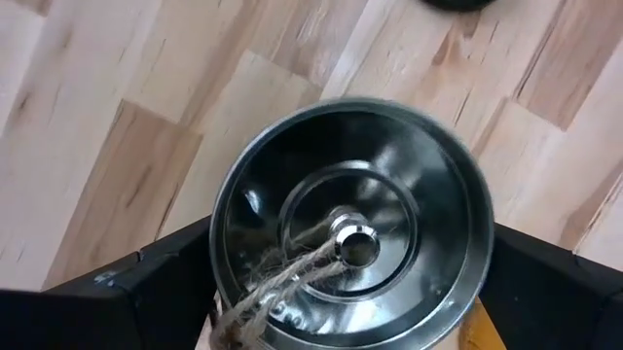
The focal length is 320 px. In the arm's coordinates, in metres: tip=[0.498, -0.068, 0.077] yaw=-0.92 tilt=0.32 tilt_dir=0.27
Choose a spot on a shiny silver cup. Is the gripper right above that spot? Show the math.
Shiny silver cup: at (350, 228)
Going straight down, the gripper lands at: (343, 232)
Error right in the image ≈ -0.003 m
Error up in the image ≈ 0.007 m
Image right, in the arm's axes = (cos(yaw), sin(yaw)) = (cos(-0.92), sin(-0.92)) = (0.606, -0.796)
Image up, in the arm's axes = (-sin(yaw), cos(yaw)) = (0.796, 0.606)
Move = error right × image right + error up × image up = -0.003 × (0.606, -0.796) + 0.007 × (0.796, 0.606) = (0.004, 0.007) m
Target = tip + move = (0.498, -0.068) + (0.004, 0.007) = (0.502, -0.061) m
Length of the move = √(0.004² + 0.007²) = 0.008 m
Lined up (within 0.02 m)? 0.008 < 0.02, so yes
